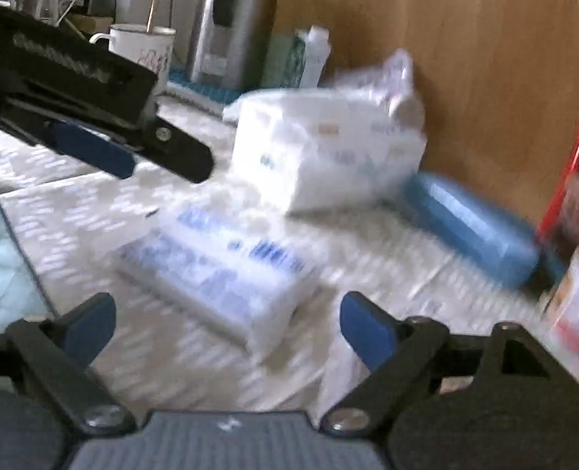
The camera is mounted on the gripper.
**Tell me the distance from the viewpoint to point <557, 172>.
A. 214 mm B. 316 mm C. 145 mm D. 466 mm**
D. 466 mm

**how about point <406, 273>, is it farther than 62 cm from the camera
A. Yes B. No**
B. No

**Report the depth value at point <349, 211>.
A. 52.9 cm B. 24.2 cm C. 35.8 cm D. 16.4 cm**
C. 35.8 cm

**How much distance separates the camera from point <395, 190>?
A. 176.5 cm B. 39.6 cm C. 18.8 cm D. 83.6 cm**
B. 39.6 cm

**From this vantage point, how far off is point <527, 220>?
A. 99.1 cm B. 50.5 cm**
B. 50.5 cm

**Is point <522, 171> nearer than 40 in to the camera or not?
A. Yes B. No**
A. Yes

